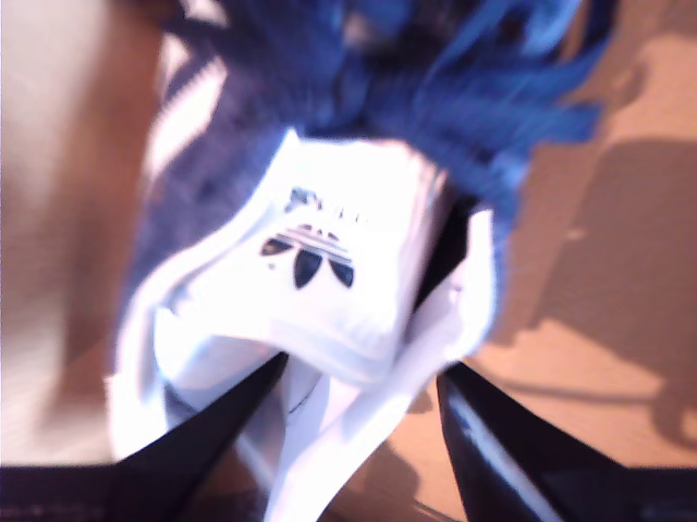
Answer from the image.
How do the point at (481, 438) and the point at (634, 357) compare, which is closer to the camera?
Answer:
the point at (481, 438)
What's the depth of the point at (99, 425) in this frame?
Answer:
179mm
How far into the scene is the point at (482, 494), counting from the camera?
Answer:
98mm
